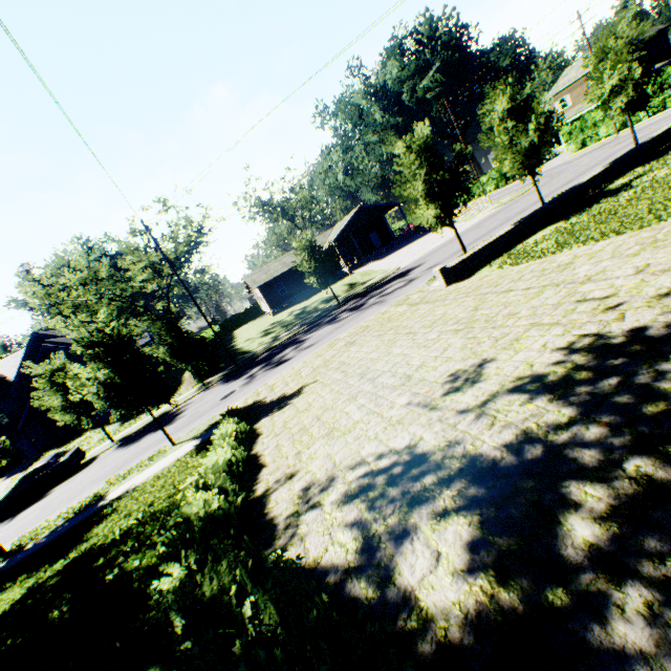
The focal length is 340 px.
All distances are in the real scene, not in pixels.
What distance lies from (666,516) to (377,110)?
87108 mm

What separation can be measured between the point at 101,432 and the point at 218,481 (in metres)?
30.8

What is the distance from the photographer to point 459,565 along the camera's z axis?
275cm

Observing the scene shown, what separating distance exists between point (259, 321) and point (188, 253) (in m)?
21.1

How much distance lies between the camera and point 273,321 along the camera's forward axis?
122ft

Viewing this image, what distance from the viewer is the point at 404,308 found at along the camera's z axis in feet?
50.4

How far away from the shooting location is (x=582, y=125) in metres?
37.6

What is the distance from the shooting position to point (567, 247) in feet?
32.2

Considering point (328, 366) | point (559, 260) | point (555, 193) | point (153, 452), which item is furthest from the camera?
point (555, 193)

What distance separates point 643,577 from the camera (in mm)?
2105

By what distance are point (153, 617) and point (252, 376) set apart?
1620 cm

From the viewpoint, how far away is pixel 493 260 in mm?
14930

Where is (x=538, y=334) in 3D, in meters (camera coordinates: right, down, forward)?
(3.34, -0.01, 5.52)

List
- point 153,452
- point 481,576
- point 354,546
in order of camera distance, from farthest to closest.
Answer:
point 153,452 → point 354,546 → point 481,576

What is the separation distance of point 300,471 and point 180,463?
781 centimetres

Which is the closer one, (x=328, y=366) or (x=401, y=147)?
(x=328, y=366)

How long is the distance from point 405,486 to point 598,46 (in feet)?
94.0

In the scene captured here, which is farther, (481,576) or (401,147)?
(401,147)

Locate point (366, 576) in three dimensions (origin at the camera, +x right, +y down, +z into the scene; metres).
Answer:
(0.29, 2.22, 3.10)

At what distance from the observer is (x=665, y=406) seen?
3086 millimetres

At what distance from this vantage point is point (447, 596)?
2.59 meters

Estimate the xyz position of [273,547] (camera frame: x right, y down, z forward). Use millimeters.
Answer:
(-775, 2638, 4168)

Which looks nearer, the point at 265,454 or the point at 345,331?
the point at 265,454
